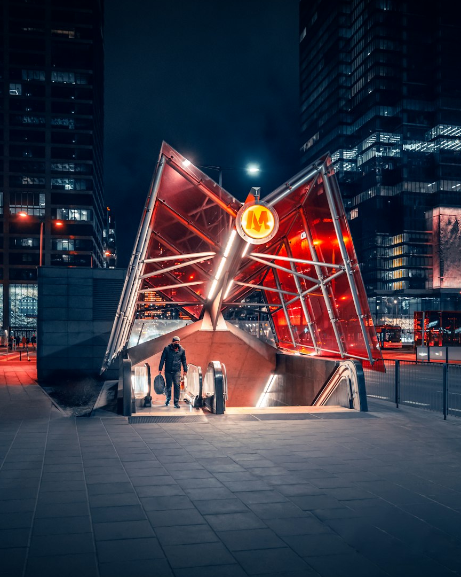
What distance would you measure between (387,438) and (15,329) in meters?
62.8

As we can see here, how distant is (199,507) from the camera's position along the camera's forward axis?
5606mm

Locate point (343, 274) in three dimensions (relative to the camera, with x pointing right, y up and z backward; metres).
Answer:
(3.96, 0.50, -18.88)

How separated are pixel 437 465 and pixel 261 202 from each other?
9430 mm

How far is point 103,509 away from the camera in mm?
5570

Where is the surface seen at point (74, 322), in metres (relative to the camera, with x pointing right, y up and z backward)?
(-6.92, -1.51, -24.20)

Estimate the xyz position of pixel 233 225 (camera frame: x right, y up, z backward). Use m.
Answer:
(0.11, 2.00, -17.10)

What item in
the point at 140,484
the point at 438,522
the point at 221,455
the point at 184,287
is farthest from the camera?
the point at 184,287

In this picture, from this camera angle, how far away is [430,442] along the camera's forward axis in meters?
8.93

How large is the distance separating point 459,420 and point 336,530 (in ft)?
23.8

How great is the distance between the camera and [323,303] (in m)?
21.0

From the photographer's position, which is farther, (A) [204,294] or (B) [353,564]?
(A) [204,294]

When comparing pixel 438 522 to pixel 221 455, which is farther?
pixel 221 455

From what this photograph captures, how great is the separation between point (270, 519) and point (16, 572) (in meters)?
2.32

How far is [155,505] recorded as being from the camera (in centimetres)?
570

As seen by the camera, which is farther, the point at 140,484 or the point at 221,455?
the point at 221,455

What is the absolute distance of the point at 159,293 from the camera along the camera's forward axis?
28.9m

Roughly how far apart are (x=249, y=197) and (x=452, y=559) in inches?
475

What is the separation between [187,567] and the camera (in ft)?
13.8

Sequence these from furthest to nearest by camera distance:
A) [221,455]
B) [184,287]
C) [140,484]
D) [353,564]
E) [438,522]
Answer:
1. [184,287]
2. [221,455]
3. [140,484]
4. [438,522]
5. [353,564]

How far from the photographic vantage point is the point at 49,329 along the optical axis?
23867 millimetres

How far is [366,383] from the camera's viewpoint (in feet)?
51.1

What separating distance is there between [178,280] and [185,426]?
1550 cm
